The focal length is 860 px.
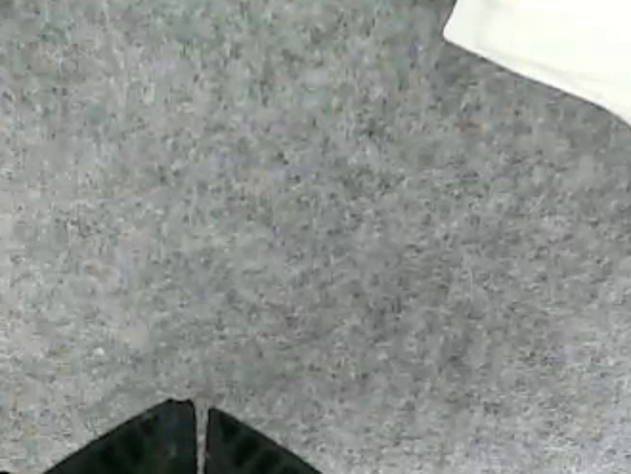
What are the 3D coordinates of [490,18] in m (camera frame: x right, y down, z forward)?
(0.030, -0.037, 0.153)

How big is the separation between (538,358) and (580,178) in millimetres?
48

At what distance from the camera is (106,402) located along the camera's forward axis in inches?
8.74

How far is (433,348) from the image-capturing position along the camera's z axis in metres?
0.214

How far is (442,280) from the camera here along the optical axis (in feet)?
0.673

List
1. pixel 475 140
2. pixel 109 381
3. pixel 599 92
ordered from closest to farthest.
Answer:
1. pixel 599 92
2. pixel 475 140
3. pixel 109 381

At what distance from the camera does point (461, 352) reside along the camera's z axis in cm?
21.5

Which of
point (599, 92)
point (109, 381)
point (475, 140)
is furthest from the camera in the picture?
point (109, 381)

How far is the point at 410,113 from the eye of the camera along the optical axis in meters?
0.187

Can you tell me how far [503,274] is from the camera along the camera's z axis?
205 mm

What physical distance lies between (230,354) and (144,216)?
0.043 meters

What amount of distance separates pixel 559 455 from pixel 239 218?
0.108 metres

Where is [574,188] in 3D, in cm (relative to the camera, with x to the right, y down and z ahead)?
(5.7, -1.0, 19.5)

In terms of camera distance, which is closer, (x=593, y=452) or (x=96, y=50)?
(x=96, y=50)

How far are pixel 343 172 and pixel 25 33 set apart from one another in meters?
0.073

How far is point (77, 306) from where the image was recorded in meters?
0.209

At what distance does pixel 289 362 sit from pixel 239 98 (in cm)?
7.0

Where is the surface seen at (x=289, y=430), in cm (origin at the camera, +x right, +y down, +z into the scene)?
(-0.7, 5.2, 22.6)

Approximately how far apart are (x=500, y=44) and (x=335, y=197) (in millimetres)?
54

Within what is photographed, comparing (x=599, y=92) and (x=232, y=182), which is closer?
(x=599, y=92)

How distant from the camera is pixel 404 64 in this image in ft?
0.597

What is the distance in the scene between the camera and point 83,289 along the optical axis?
206mm

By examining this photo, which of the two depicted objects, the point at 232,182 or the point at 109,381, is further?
the point at 109,381
